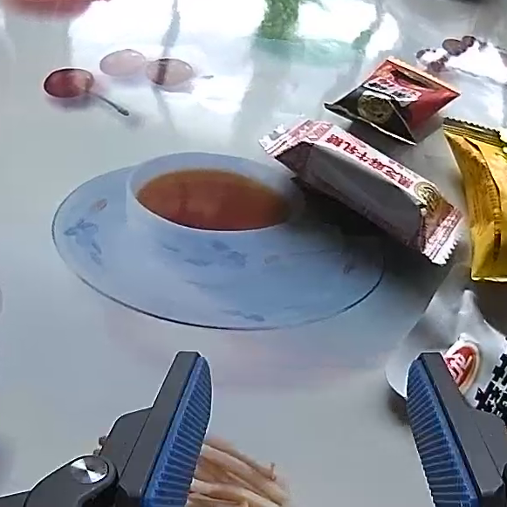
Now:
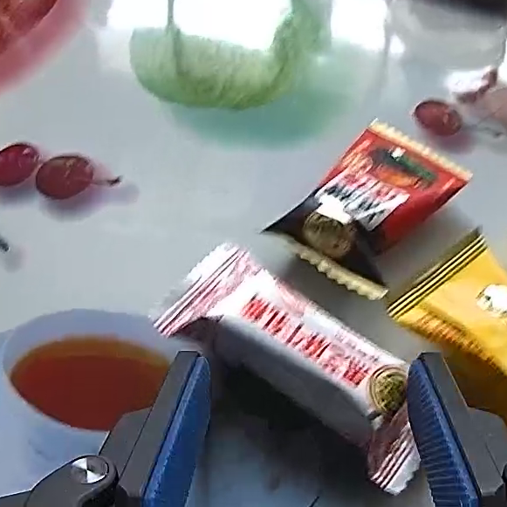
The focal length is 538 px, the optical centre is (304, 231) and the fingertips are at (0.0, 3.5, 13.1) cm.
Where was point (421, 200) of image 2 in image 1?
[432, 98]
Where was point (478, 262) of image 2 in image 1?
[476, 138]
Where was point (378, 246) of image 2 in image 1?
[408, 120]
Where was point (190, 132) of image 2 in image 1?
[259, 52]
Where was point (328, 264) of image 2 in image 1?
[375, 125]
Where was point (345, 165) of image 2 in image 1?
[377, 75]
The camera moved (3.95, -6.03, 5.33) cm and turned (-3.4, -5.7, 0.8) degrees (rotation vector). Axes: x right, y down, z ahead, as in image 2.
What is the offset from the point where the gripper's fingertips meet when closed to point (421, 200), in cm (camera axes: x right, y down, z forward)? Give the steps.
Match in image 1: (432, 98)
Lens distortion: small
With the camera's turn undone = (432, 98) rotated by (3.4, 5.7, -0.8) degrees = (491, 57)
Parallax in y = 57 - 200 = -143 px
Pixels from centre = 57 - 231 = -174 px
Depth = (focal length × move down - pixels from centre × move ahead) / parallax = (538 × (-6.03) - (-174) × 5.33) / (-143) = (-3244.14 - (-927.42)) / (-143) = -2316.72 / (-143) = 16.2 cm
Right of the camera = (x - centre x) × depth / focal length = (421 - 304) × 16.2 / 538 = 3.5 cm
Down from the camera = (y - centre y) × depth / focal length = (200 - 231) × 16.2 / 538 = -0.9 cm
Offset = (right, down, depth) - fingertips = (3.5, -0.9, 16.2) - (0.0, 3.5, 13.1) = (3.5, -4.4, 3.1) cm
Between the fingers? no
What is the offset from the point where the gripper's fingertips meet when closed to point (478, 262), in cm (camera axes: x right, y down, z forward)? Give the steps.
Match in image 1: (476, 138)
Lens distortion: small
With the camera's turn undone = (476, 138) rotated by (3.4, 5.7, -0.8) degrees = (538, 98)
Parallax in y = 98 - 262 = -164 px
Pixels from centre = 98 - 231 = -133 px
Depth = (focal length × move down - pixels from centre × move ahead) / parallax = (538 × (-6.03) - (-133) × 5.33) / (-164) = (-3244.14 - (-708.89)) / (-164) = -2535.25 / (-164) = 15.5 cm
Right of the camera ≈ 5.2 cm
Down from the camera ≈ 0.9 cm
Offset = (right, down, depth) - fingertips = (5.2, 0.9, 15.5) - (0.0, 3.5, 13.1) = (5.2, -2.6, 2.4) cm
Between the fingers? no
